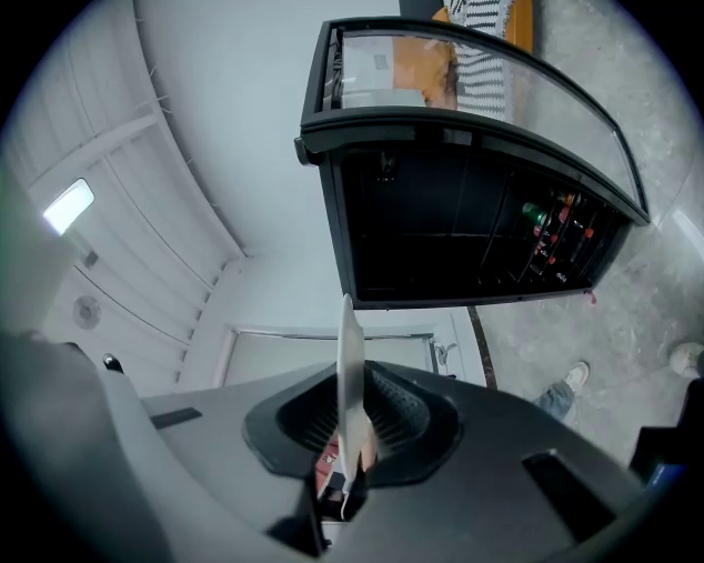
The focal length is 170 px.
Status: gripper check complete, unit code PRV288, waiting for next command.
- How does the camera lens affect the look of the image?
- It gives a wide, curved fisheye view with dark corners.
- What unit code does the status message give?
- PRV288
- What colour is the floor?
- The floor is grey.
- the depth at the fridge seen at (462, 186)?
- 0.45 m
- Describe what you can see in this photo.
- The view is tilted on its side and shows a black fridge with its glass door open and some bottles and a green can inside. Parts of a gripper fill the bottom of the picture. Around the fridge are white walls, a pale ribbed ceiling with a light, and a grey floor where someone's shoe is visible.
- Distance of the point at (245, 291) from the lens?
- 1.77 m
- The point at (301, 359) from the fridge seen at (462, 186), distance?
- 1.73 m
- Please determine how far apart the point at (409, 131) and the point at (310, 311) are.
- 1.53 m
